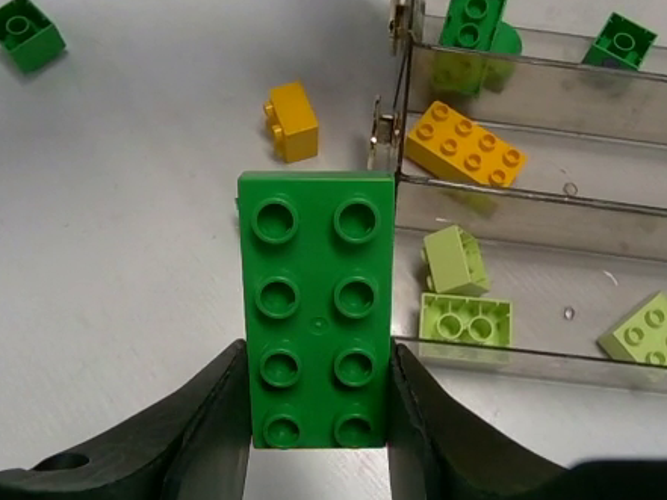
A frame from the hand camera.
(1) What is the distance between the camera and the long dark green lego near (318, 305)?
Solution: 0.126 meters.
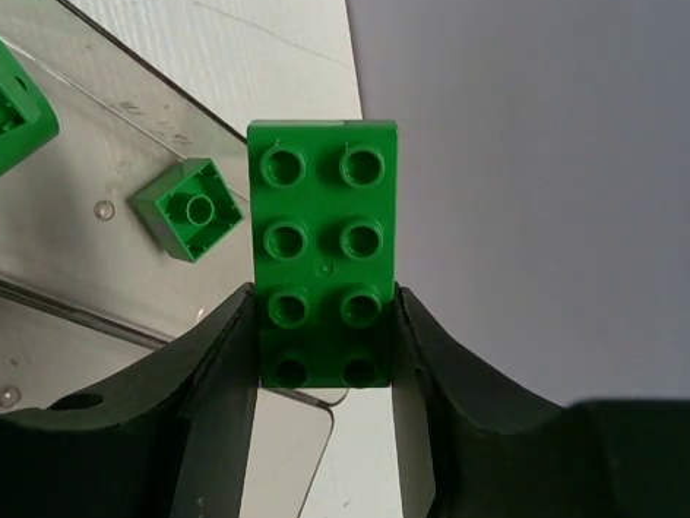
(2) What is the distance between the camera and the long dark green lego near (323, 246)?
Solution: 0.128 meters.
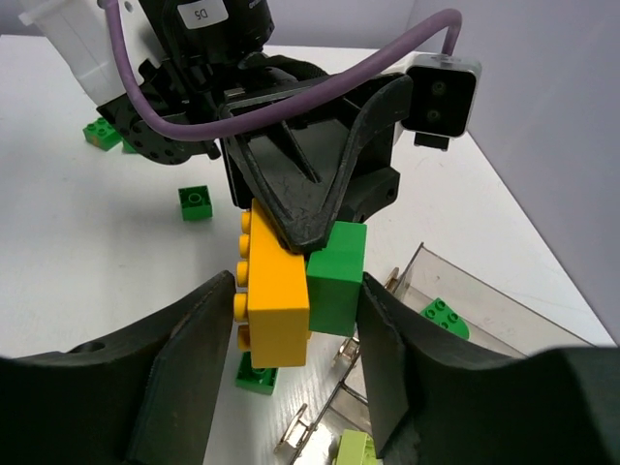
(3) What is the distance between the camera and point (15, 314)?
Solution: 0.328 meters.
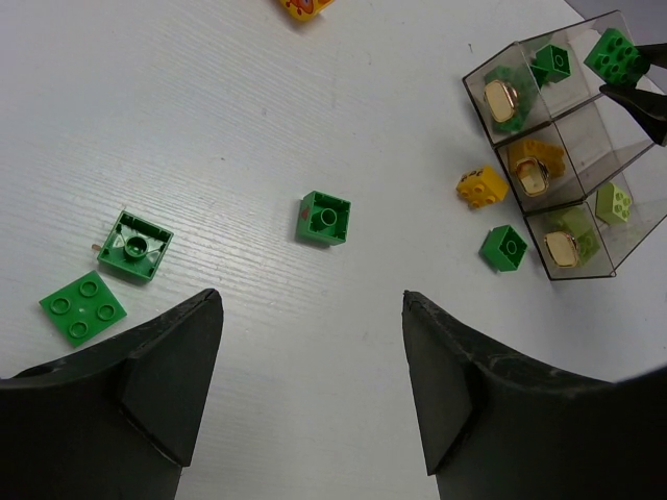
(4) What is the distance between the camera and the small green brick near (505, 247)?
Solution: 0.385 meters.
